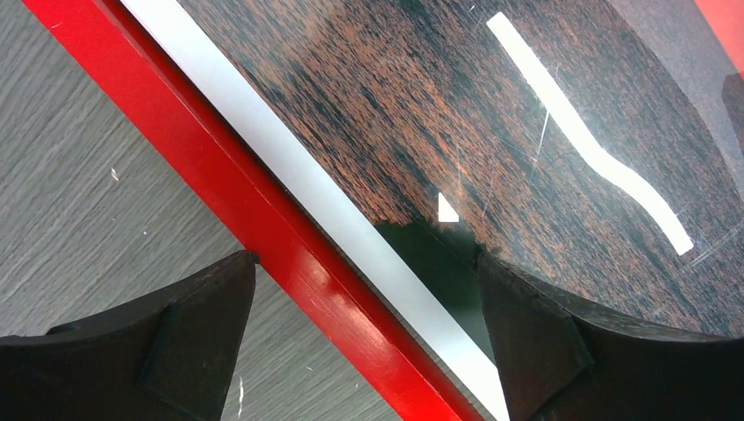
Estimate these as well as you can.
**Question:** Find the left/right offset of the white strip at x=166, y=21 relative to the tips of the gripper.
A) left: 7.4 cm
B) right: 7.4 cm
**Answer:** A)

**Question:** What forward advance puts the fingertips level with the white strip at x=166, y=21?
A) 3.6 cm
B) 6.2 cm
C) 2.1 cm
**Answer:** B)

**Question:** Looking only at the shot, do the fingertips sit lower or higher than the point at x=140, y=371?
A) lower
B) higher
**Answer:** B)

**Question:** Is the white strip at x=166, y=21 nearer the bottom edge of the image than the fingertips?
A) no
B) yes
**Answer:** A)

